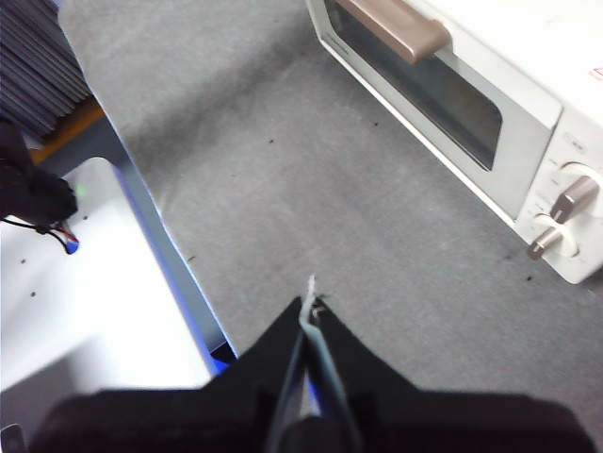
[request] How far from the point at 296,72 is the oven at 491,104 (inches)? A rough figure will do.
[reply] Just about 12 inches.
[request] From where the camera stands, is the point at 581,301 or the oven at 491,104 closer?
[reply] That would be the oven at 491,104.
[request] Does the point at 464,24 or the point at 311,322 sit farther from the camera?
[reply] The point at 464,24 is the farther one.
[request] Is the point at 373,79 nearer the camera than the point at 233,152, or is it the reverse?
[reply] I'd say the point at 373,79.
